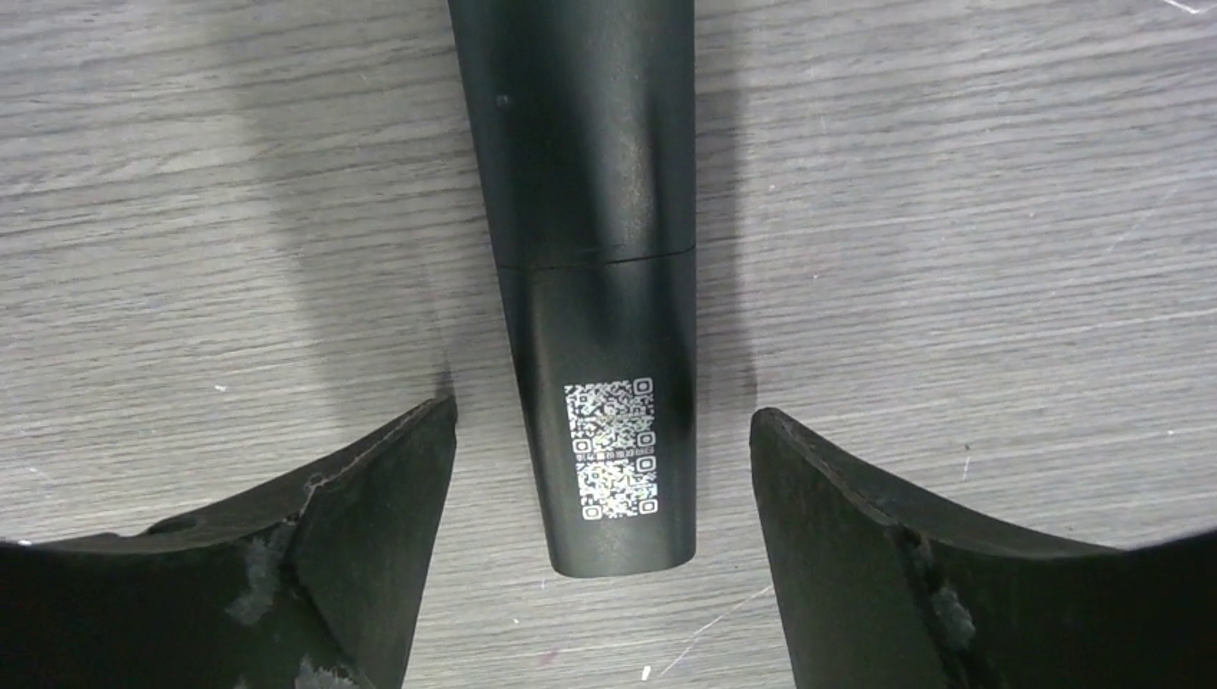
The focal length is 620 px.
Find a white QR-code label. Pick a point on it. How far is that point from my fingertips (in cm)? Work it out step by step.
Where the fingertips would meet: at (599, 417), depth ≈ 14.9 cm
White QR-code label: at (610, 408), depth ≈ 13.6 cm
Forward = object depth − fingertip depth = 13.6 − 14.9 = -1.3 cm
Right of the fingertips ≈ 0.3 cm
Down from the fingertips ≈ -0.3 cm
Distance = √(forward² + right² + down²) = √((-1.3)² + 0.3² + (-0.3)²) = 1.4 cm
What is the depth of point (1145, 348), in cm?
15.7
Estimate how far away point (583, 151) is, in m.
0.108
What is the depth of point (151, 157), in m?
0.117
